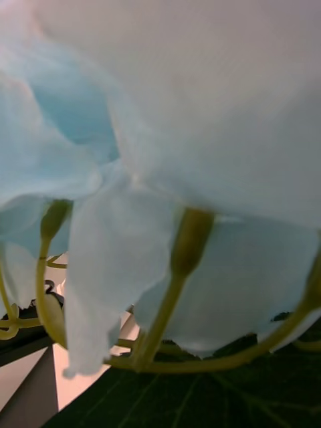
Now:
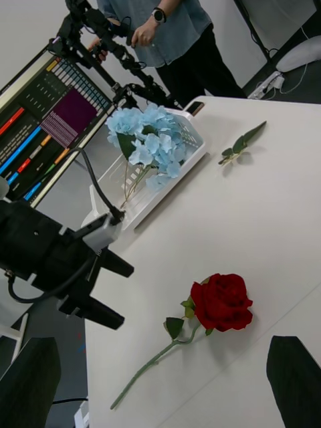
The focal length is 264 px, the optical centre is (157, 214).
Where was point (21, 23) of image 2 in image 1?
out of view
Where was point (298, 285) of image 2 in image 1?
out of view
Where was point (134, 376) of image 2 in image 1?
out of view
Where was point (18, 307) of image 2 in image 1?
out of view
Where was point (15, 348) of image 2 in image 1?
out of view
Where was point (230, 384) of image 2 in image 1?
out of view
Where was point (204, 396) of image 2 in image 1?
out of view
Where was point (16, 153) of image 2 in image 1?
out of view
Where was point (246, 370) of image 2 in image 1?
out of view
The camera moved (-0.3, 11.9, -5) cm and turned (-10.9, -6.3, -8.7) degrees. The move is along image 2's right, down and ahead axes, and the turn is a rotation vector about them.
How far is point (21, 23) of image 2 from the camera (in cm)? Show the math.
In image 1: out of view, so can't triangulate
Depth ≈ 170.7 cm
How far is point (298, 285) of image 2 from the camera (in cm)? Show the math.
In image 1: out of view, so can't triangulate
Depth ≈ 34.6 cm
